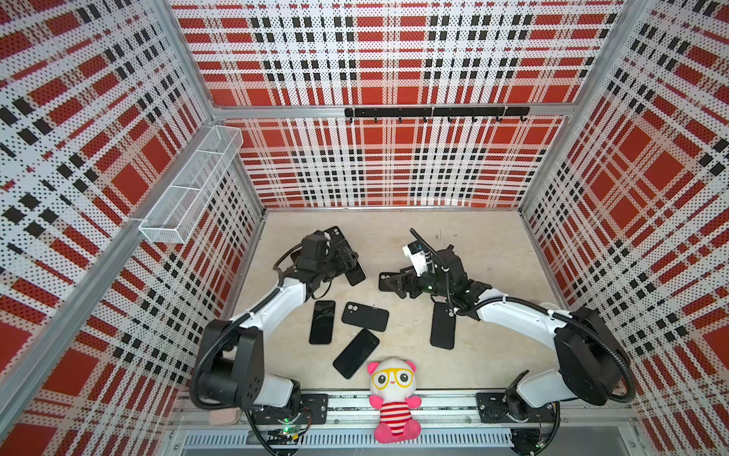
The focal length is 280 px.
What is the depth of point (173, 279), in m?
0.76
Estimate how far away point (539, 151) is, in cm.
105.6
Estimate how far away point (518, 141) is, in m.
1.02
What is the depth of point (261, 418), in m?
0.73
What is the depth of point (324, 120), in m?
0.96
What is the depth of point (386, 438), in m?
0.65
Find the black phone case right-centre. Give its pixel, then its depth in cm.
(442, 331), 88.3 cm
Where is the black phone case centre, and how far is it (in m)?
(364, 315), 0.920 m
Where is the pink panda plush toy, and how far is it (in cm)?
(393, 379), 72.6 cm
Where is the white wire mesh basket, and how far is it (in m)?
(166, 223), 0.683 m
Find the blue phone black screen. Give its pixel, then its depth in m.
(349, 361), 0.827 m
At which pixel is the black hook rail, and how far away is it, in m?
(401, 112), 0.897 m
